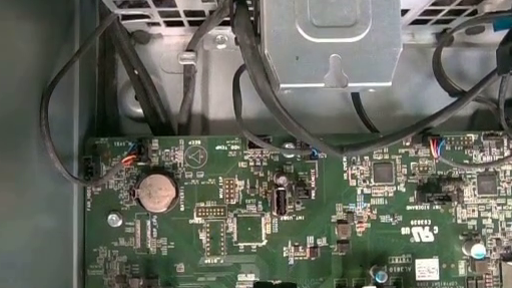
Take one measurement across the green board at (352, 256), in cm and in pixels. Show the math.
True size ≈ 22.5 cm
Edges: (85, 249), (500, 261)
Size in the image = sqrt((500 - 85)^2 + (261 - 249)^2) = 415 px
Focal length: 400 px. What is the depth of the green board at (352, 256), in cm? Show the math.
Depth = focal length * true size / size in the image = 400 * 22.5 / 415 = 21.7 cm
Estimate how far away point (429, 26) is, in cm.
22.9
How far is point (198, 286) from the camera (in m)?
0.21
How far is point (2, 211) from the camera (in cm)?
14.6
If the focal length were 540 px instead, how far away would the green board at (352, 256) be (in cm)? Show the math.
Depth = focal length * true size / size in the image = 540 * 22.5 / 415 = 29.3 cm
